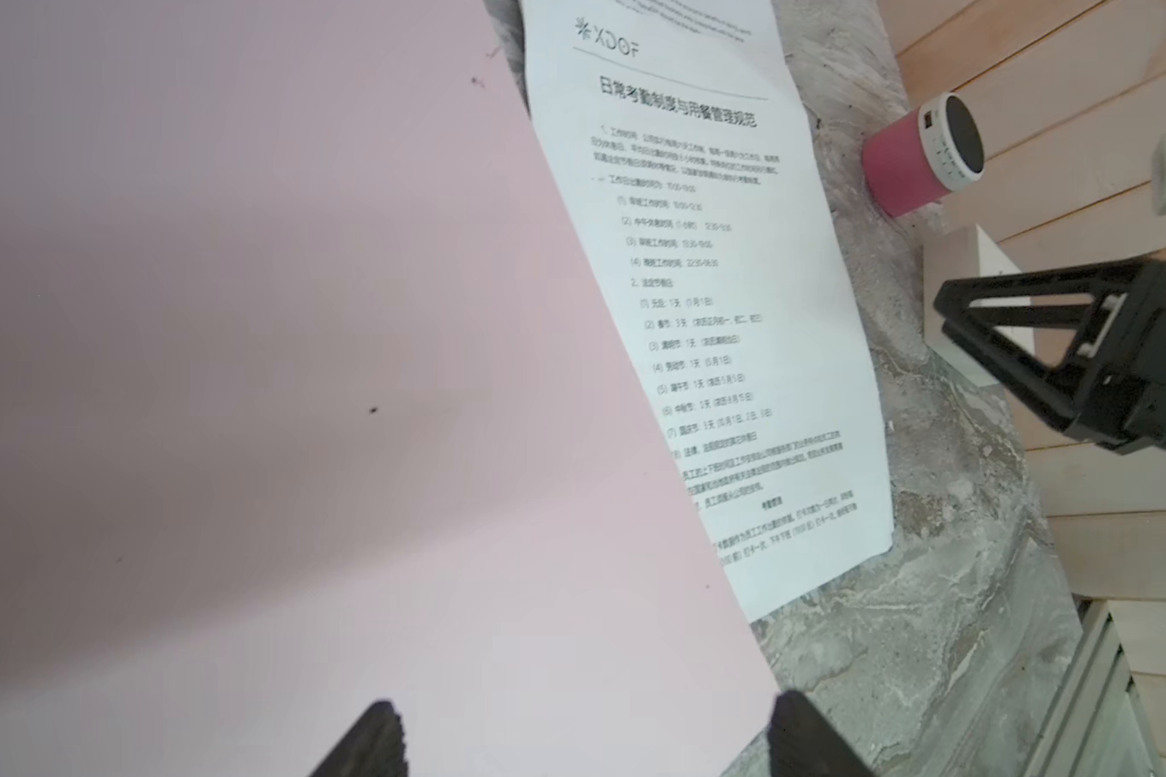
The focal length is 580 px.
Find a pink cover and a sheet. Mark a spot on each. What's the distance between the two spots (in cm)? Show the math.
Pink cover: pixel (210, 390), depth ≈ 16.6 cm
Sheet: pixel (667, 111), depth ≈ 31.3 cm
Gap in the image plane ≈ 21.0 cm
Depth gap = 31.3 - 16.6 = 14.7 cm
Distance = √(gap in the image plane² + depth gap²) = √(21.0² + 14.7²) = 25.6 cm
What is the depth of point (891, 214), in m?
0.44
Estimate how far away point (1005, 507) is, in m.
0.46
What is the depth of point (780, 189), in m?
0.35
